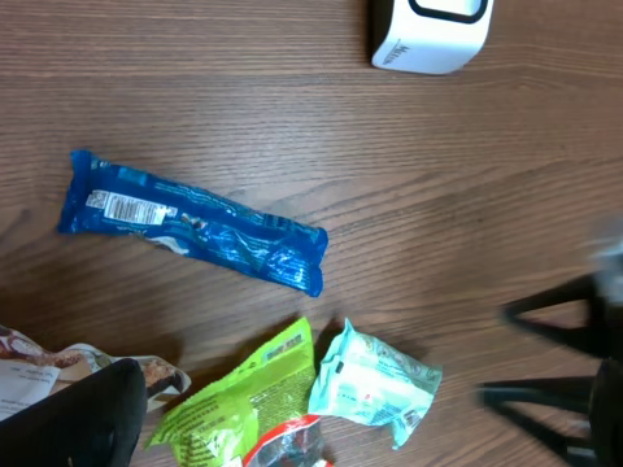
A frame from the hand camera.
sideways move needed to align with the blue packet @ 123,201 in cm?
left 16.1cm
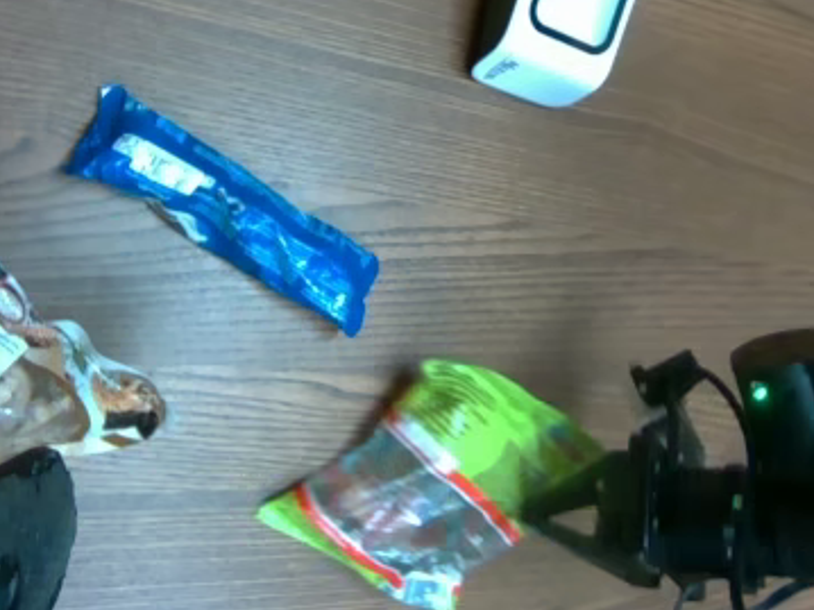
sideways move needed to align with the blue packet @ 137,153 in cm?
left 17.1cm
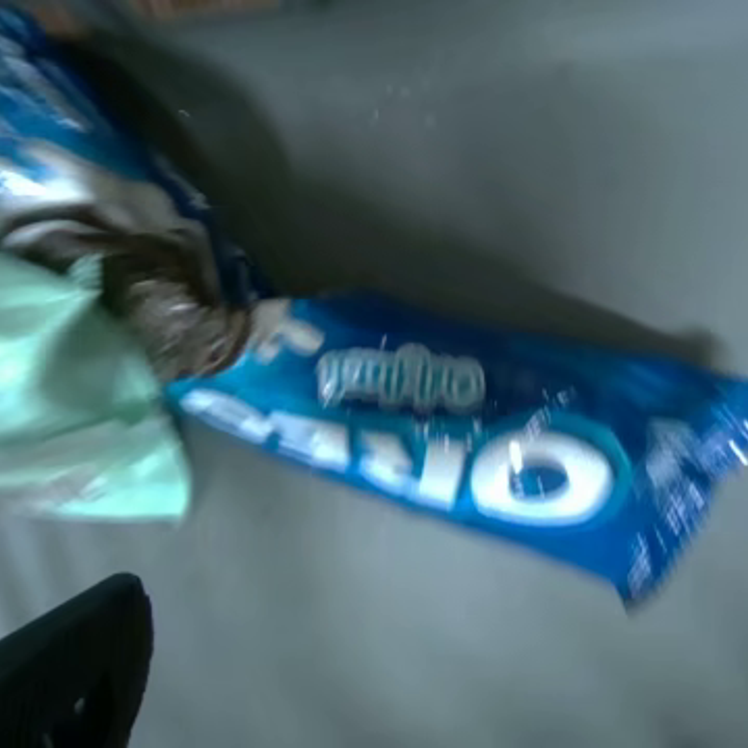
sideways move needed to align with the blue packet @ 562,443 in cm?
right 2.5cm
